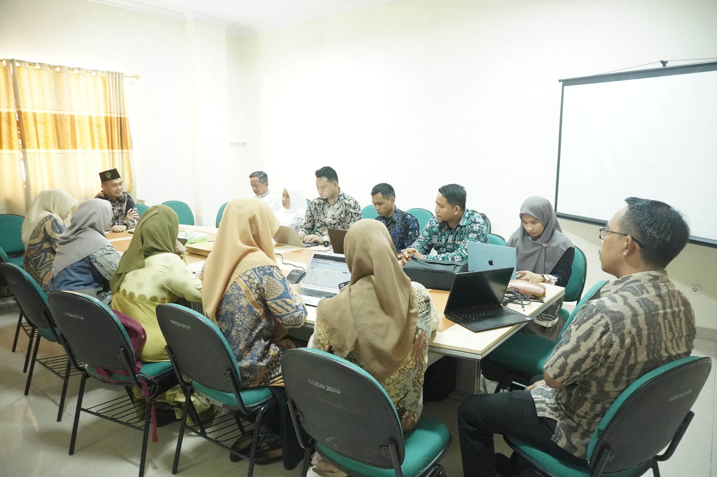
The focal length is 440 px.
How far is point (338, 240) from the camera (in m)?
2.744
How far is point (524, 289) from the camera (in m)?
2.221
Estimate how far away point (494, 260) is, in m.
2.244
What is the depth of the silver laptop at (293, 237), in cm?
346.5
